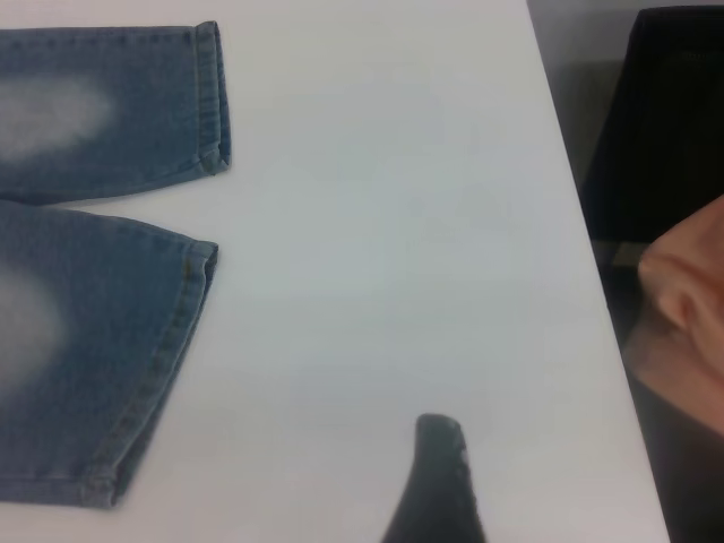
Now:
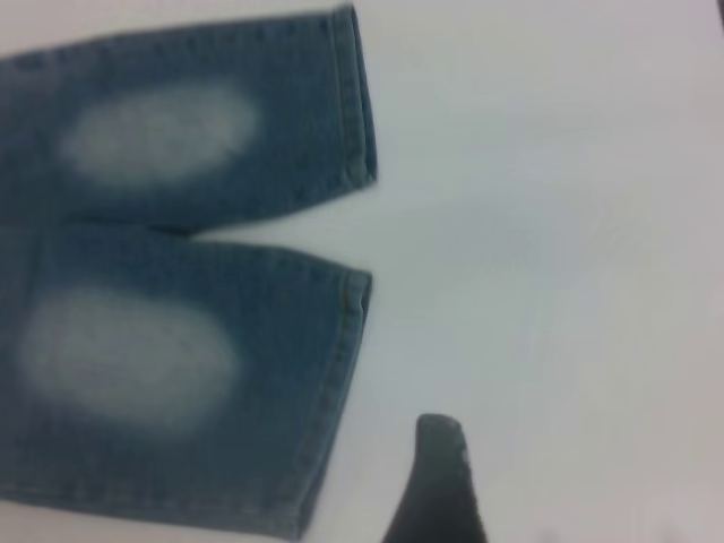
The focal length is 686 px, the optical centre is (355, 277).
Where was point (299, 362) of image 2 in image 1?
[131, 327]
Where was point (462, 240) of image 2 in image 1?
[310, 218]
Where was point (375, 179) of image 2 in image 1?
[227, 165]
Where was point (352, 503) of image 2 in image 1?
[177, 466]
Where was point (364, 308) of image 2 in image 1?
[208, 277]
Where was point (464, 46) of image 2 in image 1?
[319, 63]
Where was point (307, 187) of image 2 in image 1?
[157, 169]
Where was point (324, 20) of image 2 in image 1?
[187, 32]
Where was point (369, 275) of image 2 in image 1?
[215, 246]
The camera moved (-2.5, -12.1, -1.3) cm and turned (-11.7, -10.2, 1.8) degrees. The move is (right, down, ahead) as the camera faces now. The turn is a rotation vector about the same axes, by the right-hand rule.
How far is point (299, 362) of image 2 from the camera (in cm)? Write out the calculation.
Same point in image 1: (131, 327)
Lens distortion: small
Corrected for the turn = (131, 327) rotated by (11.7, 10.2, -1.8) degrees = (259, 192)
Shift in y = 192 - 362 = -170 px
Pixels from centre = 192 - 277 = -85 px
Depth = (focal length * move down - pixels from centre * move ahead) / shift = (686 * (-12.1) - (-85) * (-1.3)) / (-170) = (-8300.6 - 110.5) / (-170) = -8411.1 / (-170) = 49.5 cm
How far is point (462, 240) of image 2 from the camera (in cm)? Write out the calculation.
Same point in image 1: (310, 218)
Lens distortion: small
Corrected for the turn = (310, 218) rotated by (11.7, 10.2, -1.8) degrees = (429, 71)
Shift in y = 71 - 240 = -169 px
Pixels from centre = 71 - 277 = -206 px
Depth = (focal length * move down - pixels from centre * move ahead) / shift = (686 * (-12.1) - (-206) * (-1.3)) / (-169) = (-8300.6 - 267.8) / (-169) = -8568.4 / (-169) = 50.7 cm
